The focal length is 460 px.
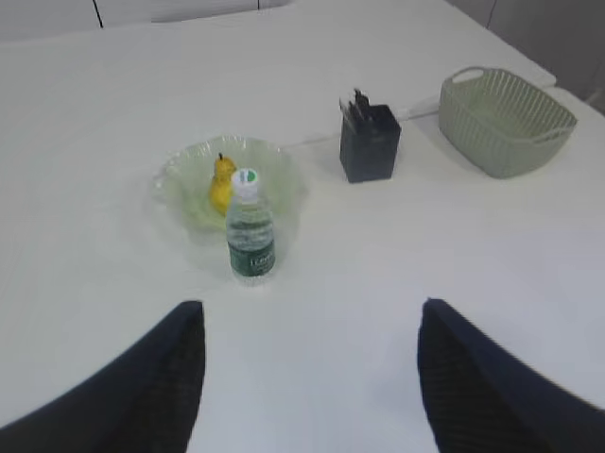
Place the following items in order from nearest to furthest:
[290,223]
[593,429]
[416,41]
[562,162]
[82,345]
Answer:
1. [593,429]
2. [82,345]
3. [290,223]
4. [562,162]
5. [416,41]

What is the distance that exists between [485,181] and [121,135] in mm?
653

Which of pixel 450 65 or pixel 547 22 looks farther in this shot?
pixel 547 22

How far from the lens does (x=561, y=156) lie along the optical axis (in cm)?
82.8

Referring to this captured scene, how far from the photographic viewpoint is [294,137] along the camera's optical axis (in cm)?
86.7

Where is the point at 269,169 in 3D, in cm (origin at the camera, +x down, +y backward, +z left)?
(-6.9, -77.0, 5.5)

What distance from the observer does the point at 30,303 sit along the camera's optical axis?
61.3cm

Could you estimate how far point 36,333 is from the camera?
1.909 ft

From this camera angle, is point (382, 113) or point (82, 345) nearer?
point (82, 345)

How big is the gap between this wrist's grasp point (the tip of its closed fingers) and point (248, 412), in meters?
0.44

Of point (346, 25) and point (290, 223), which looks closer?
point (290, 223)

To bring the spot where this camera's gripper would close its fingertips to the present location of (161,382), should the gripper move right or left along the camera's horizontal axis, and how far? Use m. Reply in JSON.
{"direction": "left", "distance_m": 0.029}

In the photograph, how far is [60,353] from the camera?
563mm

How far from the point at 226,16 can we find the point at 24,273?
854 mm

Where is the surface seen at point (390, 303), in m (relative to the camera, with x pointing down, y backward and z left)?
(0.122, -0.613, -0.116)

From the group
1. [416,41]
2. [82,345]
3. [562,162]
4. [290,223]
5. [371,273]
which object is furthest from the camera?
[416,41]

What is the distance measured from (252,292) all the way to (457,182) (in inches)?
15.45

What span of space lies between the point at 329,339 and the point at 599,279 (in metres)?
0.38

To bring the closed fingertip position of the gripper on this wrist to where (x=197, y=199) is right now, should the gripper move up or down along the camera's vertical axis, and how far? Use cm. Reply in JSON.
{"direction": "up", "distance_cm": 5.4}

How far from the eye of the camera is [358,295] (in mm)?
621

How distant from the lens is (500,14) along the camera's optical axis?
150.1 cm

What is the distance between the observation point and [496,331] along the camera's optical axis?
585 millimetres

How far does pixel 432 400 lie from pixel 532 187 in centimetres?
75.4

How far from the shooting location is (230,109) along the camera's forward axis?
92.7 cm

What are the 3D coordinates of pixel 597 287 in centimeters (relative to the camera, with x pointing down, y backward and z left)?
(10.3, -63.2, -39.8)

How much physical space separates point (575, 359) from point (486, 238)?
0.649 feet

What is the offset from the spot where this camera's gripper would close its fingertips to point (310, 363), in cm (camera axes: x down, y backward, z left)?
(14.6, -43.4, -0.7)
